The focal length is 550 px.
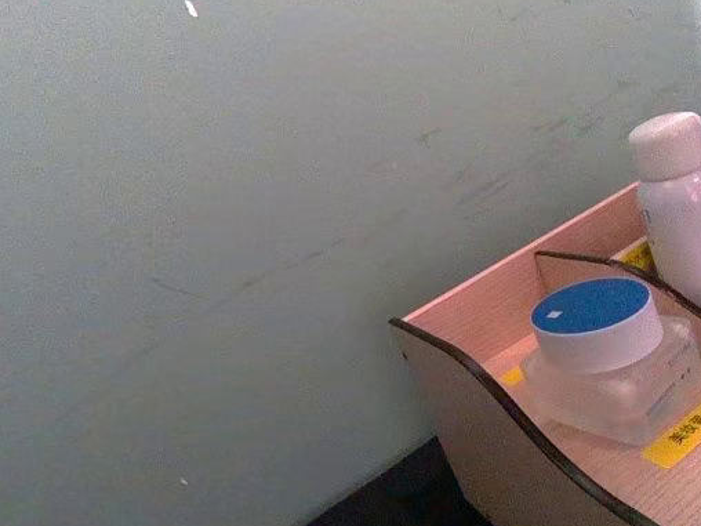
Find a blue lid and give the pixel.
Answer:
(599,347)

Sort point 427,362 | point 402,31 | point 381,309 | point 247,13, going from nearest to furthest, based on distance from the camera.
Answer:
1. point 427,362
2. point 247,13
3. point 402,31
4. point 381,309

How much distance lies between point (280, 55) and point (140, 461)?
298 millimetres

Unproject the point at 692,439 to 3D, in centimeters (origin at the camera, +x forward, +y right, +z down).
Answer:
(24.8, 15.8, 8.2)

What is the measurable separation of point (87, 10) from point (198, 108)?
80mm

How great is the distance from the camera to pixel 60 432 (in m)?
0.371

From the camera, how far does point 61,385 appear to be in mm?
363

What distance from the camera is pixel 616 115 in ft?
1.439

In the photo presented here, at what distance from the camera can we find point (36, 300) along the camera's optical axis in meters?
0.344

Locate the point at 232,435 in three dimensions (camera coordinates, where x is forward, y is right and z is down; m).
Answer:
(0.411, -0.087, 0.128)

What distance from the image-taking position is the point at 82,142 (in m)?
0.327

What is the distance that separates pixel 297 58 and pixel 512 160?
0.604 ft

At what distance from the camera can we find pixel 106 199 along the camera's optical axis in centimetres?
34.0

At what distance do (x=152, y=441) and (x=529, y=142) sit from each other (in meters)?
0.358

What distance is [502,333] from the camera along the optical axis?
364 mm

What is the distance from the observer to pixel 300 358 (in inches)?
16.16

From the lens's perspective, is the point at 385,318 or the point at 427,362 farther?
the point at 385,318
